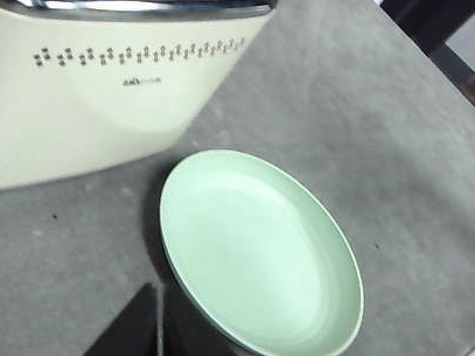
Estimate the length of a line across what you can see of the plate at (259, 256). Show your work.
True span ~ 19.8 cm
Edge pixels: (174, 170), (348, 344)
Apparent span = sqrt((348 - 174)**2 + (344 - 170)**2) = 246 px
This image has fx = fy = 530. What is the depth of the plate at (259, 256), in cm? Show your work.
Distance = focal length * true span / apparent span = 530 * 19.8 / 246 = 42.7 cm
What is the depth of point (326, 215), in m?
0.514
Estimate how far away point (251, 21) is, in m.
0.359
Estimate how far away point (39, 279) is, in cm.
36.4
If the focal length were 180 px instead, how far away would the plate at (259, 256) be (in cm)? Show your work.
Distance = focal length * true span / apparent span = 180 * 19.8 / 246 = 14.5 cm
